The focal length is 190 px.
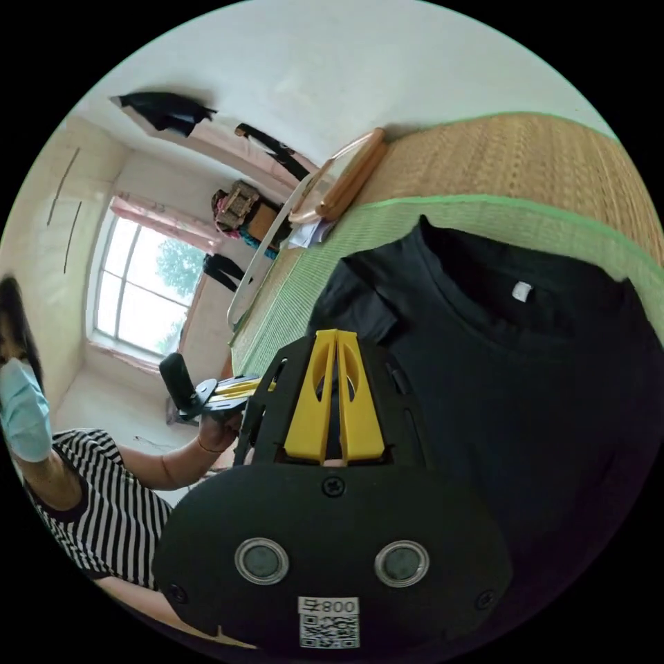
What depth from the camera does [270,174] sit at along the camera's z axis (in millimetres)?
1888

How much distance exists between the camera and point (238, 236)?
256.7 centimetres

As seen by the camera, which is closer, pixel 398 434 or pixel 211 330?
pixel 398 434

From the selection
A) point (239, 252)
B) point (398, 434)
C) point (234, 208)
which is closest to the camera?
point (398, 434)

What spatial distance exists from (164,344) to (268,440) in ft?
17.364

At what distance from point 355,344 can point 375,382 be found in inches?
1.10

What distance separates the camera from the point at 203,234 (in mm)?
2874

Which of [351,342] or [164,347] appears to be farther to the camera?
[164,347]

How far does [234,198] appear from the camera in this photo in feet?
7.026

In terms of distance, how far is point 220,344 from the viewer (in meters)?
3.865

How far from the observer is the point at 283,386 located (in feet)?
0.263

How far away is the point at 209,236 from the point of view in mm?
2952

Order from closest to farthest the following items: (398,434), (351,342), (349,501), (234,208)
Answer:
(349,501) < (398,434) < (351,342) < (234,208)

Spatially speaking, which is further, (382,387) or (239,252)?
(239,252)

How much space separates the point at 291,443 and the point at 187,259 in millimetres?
4496

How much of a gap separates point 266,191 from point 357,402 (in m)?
3.136

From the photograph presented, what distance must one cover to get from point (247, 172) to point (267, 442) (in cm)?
297.5

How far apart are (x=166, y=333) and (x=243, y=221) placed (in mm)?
3178

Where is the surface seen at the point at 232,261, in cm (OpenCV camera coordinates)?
(-204.5, -155.7, 339.6)

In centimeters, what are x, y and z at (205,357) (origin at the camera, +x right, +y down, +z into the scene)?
(-293.5, 43.5, 385.5)

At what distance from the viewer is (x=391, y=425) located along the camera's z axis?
0.067 metres

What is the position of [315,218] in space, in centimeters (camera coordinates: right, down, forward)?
(-6.0, -38.1, 54.4)

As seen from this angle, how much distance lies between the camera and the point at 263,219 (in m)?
2.600
